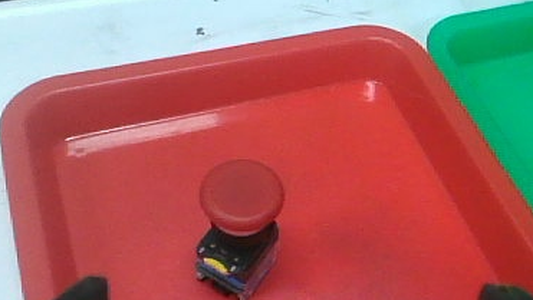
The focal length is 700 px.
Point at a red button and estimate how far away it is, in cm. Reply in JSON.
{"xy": [240, 193], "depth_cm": 31.8}
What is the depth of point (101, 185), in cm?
40.0
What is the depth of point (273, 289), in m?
0.371
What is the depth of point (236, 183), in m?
0.320
